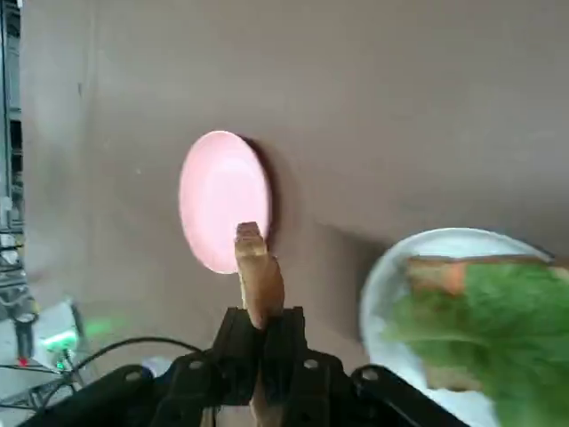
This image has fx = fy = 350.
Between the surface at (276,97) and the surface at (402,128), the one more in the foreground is the surface at (402,128).
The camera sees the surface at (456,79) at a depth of 28.6 centimetres.
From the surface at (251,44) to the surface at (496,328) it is 42.2 centimetres.
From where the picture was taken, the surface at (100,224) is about 87.8 centimetres away.
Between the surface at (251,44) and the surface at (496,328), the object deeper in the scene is the surface at (251,44).
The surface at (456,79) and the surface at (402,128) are 5.9 centimetres apart.
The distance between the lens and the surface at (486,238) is 26.8 centimetres.
